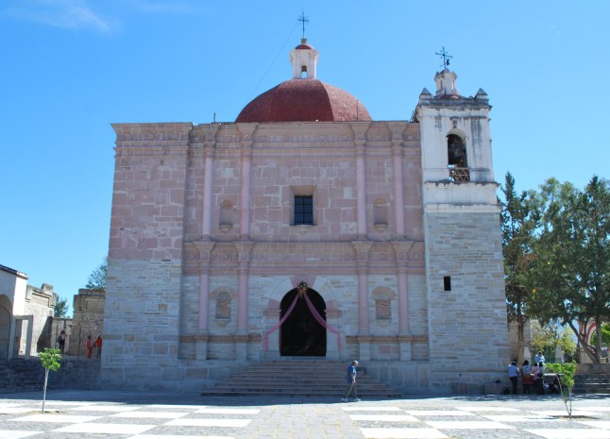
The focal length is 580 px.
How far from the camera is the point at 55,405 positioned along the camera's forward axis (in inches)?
527

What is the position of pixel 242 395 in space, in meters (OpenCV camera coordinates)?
(-1.79, 5.02, 16.58)

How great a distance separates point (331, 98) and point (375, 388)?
11.6 m

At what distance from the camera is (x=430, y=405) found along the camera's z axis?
1430 centimetres

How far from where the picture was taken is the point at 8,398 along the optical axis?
1467 centimetres

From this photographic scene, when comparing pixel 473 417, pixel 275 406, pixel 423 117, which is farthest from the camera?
pixel 423 117

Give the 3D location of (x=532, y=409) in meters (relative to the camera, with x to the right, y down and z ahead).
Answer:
(5.15, 4.31, 13.17)

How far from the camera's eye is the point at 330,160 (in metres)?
20.1

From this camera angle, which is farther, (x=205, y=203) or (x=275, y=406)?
(x=205, y=203)

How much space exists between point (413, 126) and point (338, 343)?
786 cm

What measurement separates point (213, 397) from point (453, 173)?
10.7 metres

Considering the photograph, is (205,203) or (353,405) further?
(205,203)

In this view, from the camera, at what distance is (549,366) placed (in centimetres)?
1279

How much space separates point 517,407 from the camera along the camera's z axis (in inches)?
536

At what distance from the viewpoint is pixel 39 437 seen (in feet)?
27.5

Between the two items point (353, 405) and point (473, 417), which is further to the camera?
point (353, 405)

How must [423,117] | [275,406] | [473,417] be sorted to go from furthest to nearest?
[423,117] → [275,406] → [473,417]

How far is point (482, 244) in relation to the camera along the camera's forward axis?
742 inches

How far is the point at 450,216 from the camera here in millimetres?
19094

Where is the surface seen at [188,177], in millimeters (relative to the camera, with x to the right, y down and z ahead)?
(-4046, -1442, 20141)

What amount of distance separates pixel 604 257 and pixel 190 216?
45.9ft

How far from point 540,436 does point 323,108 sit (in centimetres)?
1614

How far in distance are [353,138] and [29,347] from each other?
47.4ft
